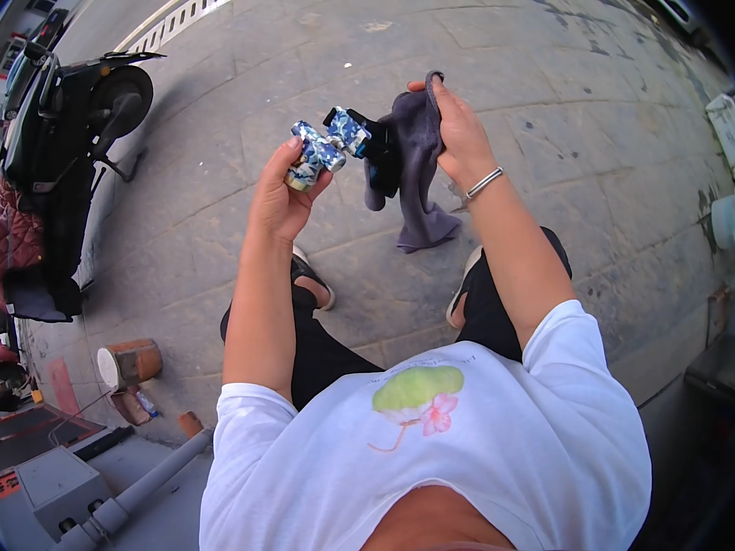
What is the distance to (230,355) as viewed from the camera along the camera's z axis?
0.302 meters

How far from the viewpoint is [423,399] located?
0.281m

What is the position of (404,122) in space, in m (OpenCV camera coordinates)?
(0.044, -0.173, 0.287)

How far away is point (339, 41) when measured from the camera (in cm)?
83.2

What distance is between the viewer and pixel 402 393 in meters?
0.293

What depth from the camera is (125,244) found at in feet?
3.093

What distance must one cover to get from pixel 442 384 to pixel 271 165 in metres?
0.291

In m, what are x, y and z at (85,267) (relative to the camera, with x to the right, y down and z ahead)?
(-1.574, -0.046, 0.992)

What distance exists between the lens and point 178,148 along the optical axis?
2.967 feet

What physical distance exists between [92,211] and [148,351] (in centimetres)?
98.6

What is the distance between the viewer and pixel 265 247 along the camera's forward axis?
0.284m

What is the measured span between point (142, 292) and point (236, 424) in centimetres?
106.6

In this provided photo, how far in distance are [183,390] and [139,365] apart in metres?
0.225

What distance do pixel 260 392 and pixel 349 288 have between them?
525 mm

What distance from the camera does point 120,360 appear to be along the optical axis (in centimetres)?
70.1

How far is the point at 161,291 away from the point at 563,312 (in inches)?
47.99

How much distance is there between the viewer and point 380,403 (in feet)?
0.932

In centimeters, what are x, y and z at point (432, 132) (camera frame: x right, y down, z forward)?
(7.2, -15.3, 27.2)
